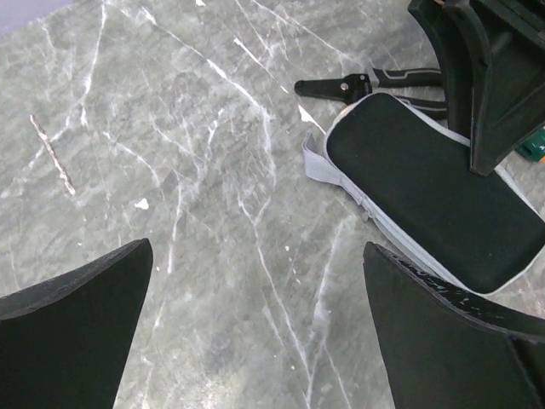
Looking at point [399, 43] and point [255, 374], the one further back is point [399, 43].
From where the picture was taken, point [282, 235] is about 324 millimetres away.
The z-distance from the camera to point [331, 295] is 306 millimetres.
